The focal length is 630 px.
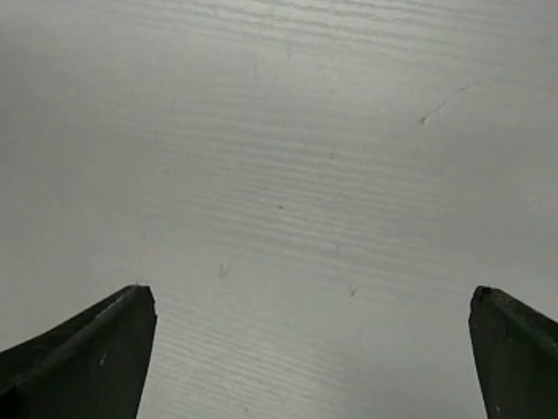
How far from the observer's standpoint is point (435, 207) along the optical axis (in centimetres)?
22.5

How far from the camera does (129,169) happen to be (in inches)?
10.56

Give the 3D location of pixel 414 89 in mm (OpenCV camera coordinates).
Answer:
(49, -43, 226)

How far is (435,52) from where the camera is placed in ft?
0.732

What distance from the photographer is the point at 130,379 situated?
13.4 cm

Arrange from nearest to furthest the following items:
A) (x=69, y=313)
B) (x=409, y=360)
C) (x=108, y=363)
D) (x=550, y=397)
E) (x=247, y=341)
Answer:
(x=550, y=397)
(x=108, y=363)
(x=409, y=360)
(x=247, y=341)
(x=69, y=313)

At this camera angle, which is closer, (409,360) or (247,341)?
(409,360)

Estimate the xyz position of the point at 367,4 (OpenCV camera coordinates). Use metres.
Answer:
(0.033, -0.075, 0.231)

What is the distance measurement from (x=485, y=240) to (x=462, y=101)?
49 mm

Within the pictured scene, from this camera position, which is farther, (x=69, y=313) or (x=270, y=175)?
(x=69, y=313)

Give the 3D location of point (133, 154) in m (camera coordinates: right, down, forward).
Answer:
(-0.060, -0.023, 0.267)

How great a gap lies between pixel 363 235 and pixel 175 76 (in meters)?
0.100

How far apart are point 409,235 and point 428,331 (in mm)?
36

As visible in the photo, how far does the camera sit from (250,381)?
254 mm

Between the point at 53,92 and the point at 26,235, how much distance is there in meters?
0.065

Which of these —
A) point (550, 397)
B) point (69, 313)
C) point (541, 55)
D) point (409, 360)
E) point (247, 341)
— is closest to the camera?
point (550, 397)

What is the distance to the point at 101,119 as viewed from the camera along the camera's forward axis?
272 millimetres

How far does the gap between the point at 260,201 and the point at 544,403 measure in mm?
162

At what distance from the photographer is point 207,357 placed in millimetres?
260

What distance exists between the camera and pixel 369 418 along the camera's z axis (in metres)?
0.237

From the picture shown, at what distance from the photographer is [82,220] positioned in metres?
0.277

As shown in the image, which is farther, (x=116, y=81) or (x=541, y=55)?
(x=116, y=81)

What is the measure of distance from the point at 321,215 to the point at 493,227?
6.3 cm
